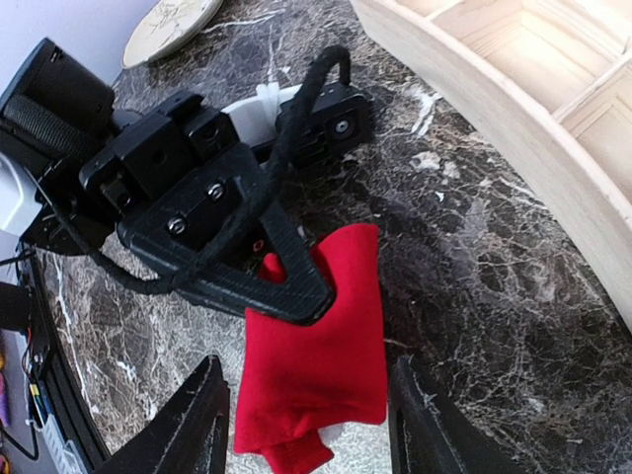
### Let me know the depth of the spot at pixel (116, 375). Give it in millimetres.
The camera is 242mm from the spot at pixel (116, 375).

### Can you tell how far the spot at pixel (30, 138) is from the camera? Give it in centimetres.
Roughly 14.1cm.

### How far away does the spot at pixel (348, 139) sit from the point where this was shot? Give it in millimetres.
183mm from the camera.

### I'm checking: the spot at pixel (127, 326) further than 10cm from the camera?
yes

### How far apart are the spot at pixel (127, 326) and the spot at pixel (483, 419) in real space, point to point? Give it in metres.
They're about 0.262m apart.

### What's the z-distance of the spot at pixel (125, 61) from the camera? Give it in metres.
Close to 0.377m.

